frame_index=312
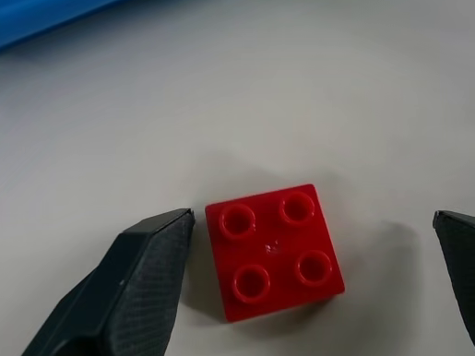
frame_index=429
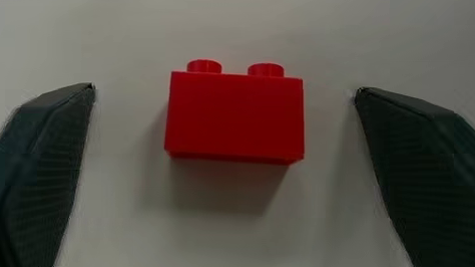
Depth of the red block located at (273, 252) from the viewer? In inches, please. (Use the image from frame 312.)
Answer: The camera is 3.9in from the red block located at (273, 252).
